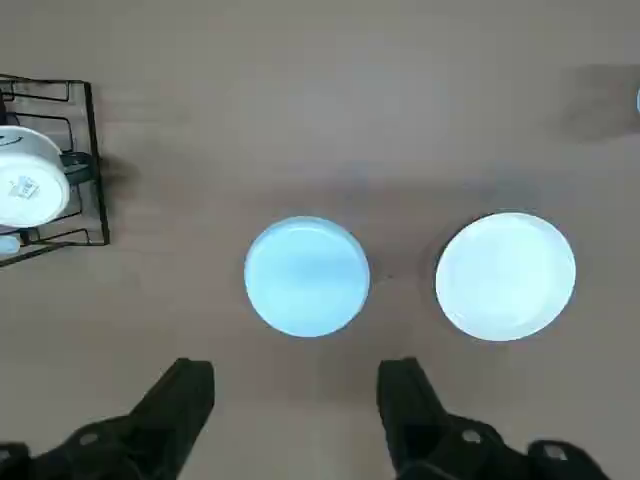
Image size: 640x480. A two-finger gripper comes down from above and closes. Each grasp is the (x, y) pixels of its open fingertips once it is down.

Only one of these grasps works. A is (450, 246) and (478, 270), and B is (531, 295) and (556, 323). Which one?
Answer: B

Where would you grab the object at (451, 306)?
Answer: [[465, 345], [492, 298]]

